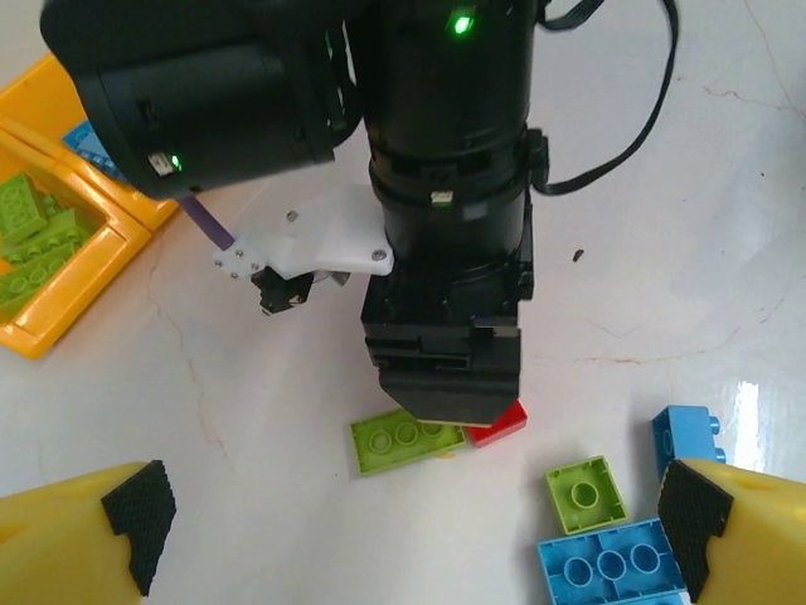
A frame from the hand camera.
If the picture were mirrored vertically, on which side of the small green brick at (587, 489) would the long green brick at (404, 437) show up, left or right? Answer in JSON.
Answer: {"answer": "left"}
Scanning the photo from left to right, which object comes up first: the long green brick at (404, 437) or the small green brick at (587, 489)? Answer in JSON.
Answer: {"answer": "the long green brick"}
